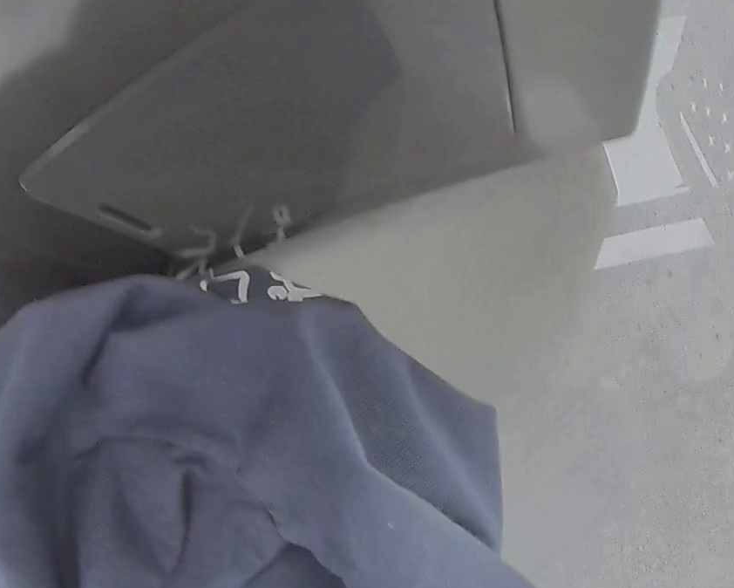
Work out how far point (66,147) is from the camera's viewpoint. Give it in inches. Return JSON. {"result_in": 4.0}
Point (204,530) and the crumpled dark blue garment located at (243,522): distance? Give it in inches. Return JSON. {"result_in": 0.6}
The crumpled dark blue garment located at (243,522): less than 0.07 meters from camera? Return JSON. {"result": false}
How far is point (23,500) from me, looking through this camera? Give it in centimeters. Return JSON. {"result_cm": 10.8}
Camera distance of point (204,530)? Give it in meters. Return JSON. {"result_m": 0.141}
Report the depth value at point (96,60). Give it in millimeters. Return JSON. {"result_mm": 82}
